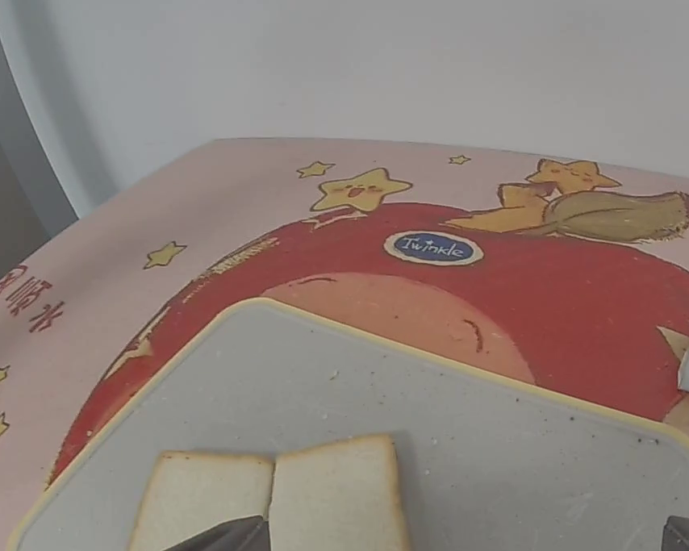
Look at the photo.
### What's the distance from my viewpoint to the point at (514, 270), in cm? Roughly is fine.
The depth is 22 centimeters.

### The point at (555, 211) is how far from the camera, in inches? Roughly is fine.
Looks like 10 inches.

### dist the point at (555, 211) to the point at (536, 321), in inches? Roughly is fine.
Around 5 inches, point to point.

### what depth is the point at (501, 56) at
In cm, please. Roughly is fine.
32 centimeters, roughly.

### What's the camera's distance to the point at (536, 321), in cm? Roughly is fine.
The depth is 19 centimeters.

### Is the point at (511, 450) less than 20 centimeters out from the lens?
Yes.

